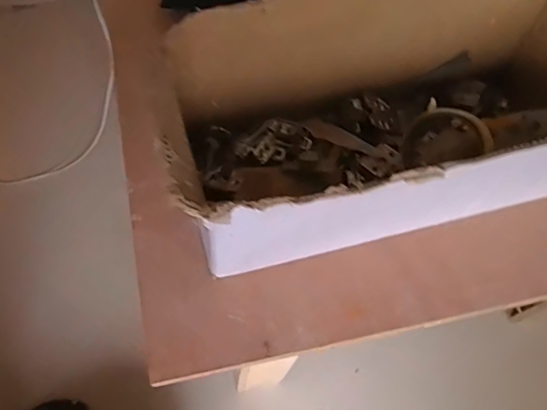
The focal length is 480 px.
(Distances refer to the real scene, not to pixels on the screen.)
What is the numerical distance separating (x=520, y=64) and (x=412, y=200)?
23.0 cm

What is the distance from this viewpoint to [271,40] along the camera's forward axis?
1.683 feet

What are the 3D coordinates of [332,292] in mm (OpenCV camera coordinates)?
(63, 95, 525)

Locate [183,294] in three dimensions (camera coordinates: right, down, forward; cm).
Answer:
(-9.9, 9.8, 51.6)

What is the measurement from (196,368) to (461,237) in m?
0.343

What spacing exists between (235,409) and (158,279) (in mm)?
843

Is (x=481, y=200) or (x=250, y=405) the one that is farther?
(x=250, y=405)

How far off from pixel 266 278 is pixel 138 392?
0.899 meters

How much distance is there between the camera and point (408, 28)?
546mm

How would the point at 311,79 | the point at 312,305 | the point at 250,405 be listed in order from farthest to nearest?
the point at 250,405
the point at 311,79
the point at 312,305

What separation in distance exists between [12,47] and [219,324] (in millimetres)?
2037

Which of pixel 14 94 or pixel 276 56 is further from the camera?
pixel 14 94

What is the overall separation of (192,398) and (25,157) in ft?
5.135

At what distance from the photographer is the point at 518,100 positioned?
24.30 inches

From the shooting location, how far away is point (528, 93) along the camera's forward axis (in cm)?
60.7

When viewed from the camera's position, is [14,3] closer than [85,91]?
Yes

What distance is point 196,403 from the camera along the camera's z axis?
1.236 metres

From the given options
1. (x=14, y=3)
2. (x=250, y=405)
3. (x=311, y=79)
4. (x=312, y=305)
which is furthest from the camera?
(x=14, y=3)

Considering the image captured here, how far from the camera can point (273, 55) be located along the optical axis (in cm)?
52.9

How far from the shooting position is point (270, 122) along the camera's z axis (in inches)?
23.48

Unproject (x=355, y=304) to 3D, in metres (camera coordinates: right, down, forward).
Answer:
(0.087, 0.107, 0.521)

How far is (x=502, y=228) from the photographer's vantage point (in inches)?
23.39

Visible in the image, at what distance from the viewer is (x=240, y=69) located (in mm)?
529
